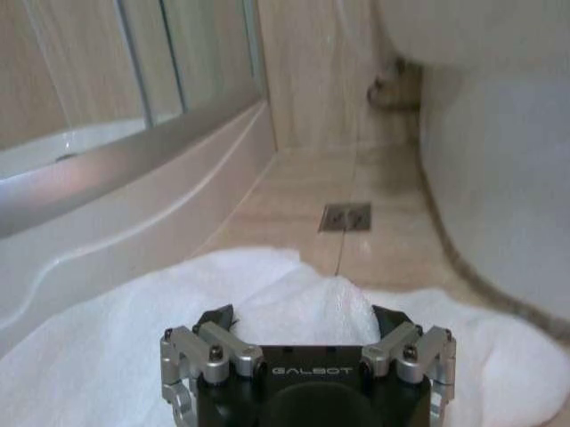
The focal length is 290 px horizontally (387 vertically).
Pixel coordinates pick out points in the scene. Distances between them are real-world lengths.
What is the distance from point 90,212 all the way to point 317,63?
686 millimetres

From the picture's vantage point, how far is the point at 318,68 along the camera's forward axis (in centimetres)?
89.2

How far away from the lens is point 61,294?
1.427 ft

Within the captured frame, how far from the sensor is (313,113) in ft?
3.087

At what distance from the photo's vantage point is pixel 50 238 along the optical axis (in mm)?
420

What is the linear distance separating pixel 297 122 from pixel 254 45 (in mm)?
222

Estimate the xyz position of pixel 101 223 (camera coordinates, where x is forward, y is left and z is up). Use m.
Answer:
(0.468, 0.306, -0.006)

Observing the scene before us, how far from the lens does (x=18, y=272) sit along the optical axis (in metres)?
0.397

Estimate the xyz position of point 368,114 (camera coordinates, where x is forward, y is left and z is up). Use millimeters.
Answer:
(899, -245, 243)

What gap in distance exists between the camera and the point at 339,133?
94.1 centimetres

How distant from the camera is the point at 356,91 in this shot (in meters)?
0.885

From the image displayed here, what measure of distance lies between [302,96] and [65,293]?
73.4cm

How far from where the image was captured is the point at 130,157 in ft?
1.673

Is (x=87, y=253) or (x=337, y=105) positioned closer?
(x=87, y=253)

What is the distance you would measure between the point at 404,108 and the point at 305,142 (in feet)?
1.034

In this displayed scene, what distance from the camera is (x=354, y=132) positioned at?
36.51 inches

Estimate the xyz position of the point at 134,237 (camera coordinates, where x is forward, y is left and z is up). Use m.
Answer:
(0.510, 0.272, -0.026)

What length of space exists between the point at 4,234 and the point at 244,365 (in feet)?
1.463

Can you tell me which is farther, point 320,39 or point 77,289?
point 320,39

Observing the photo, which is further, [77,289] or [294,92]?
[294,92]

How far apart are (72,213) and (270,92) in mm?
654
